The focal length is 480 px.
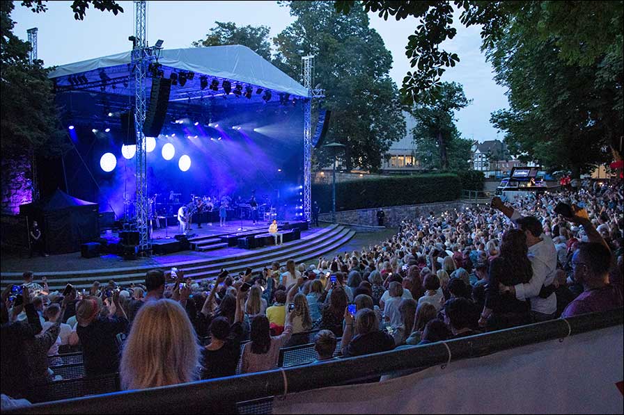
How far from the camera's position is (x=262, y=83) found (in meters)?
19.0

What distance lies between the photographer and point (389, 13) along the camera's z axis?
171 inches

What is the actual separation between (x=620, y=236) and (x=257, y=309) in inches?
265

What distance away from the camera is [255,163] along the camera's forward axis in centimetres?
2711

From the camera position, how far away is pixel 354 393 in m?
1.43

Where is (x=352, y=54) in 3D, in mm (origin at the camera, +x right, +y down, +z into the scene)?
(2585, -9720, 30766)

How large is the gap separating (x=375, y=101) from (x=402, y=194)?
253 inches

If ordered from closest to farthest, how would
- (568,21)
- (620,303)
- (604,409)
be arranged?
1. (604,409)
2. (620,303)
3. (568,21)

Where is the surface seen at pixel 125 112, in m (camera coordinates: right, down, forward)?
(-7.00, -3.54, 18.14)

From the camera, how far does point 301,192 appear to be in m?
25.7

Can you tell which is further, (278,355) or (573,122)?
(573,122)

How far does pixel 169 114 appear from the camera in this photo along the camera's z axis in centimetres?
2250

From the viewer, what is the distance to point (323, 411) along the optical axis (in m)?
1.39

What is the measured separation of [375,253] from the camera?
40.9 feet

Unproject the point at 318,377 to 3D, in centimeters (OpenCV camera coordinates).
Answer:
(2, 50, 143)

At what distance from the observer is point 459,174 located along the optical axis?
1423 inches

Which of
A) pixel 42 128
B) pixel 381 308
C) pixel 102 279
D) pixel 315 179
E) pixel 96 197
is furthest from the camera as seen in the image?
pixel 315 179

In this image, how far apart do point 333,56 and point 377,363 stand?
3071cm

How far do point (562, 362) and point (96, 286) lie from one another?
7230 millimetres

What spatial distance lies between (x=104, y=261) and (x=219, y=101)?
36.8 feet

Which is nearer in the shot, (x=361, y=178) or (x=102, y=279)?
(x=102, y=279)

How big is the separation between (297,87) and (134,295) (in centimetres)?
1626

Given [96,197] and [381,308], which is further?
[96,197]
